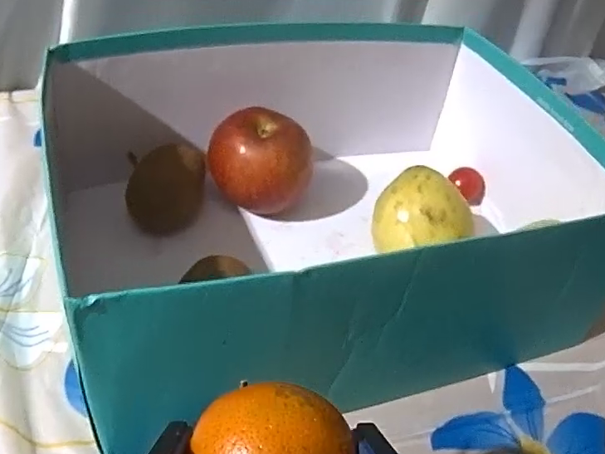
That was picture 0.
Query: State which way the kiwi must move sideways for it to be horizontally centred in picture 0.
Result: Right
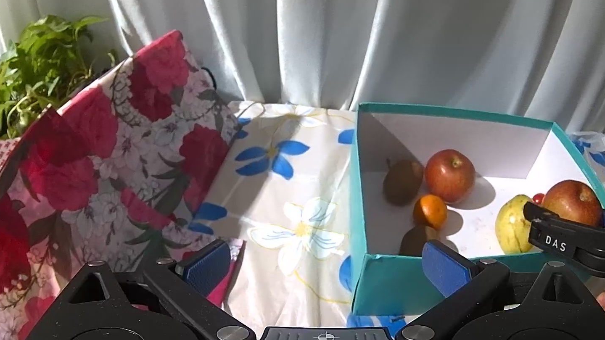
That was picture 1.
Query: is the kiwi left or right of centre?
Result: Right
